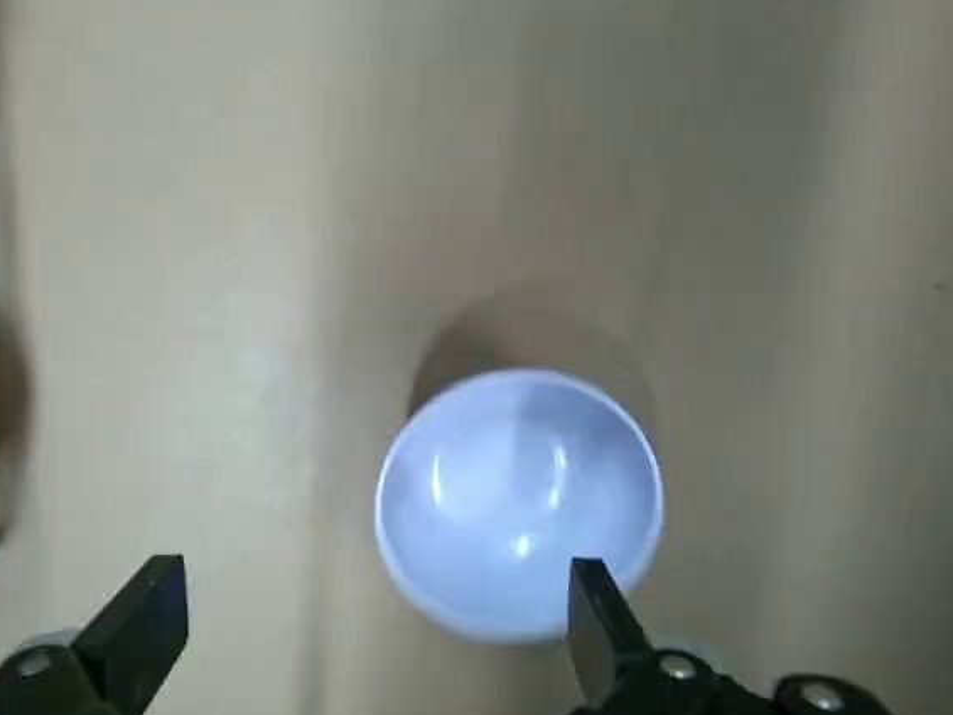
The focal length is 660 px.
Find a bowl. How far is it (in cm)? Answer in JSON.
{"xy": [520, 474], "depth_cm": 35.3}
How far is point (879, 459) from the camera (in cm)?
36.0
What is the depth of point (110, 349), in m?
0.340
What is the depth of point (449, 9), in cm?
30.7
